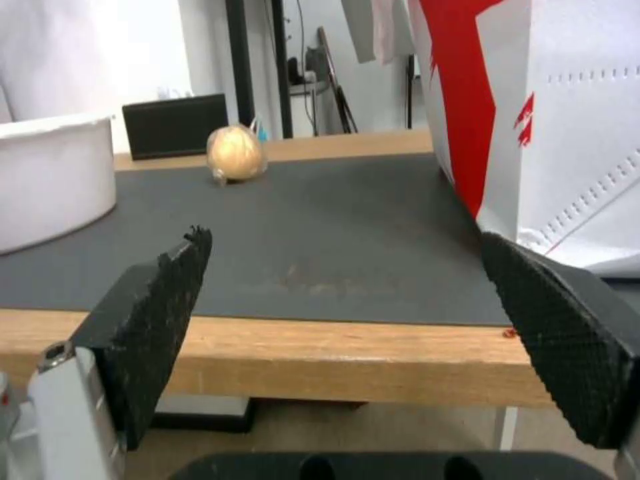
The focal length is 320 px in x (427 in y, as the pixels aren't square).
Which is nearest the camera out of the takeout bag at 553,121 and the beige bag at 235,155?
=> The takeout bag.
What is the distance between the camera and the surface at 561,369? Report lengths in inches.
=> 3.3 inches.
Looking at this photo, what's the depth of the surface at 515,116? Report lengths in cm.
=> 19.7 centimetres.
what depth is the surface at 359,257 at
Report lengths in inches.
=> 11.2 inches.
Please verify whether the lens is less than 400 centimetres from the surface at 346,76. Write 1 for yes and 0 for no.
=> 1
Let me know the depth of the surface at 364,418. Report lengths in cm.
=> 115.3 centimetres.
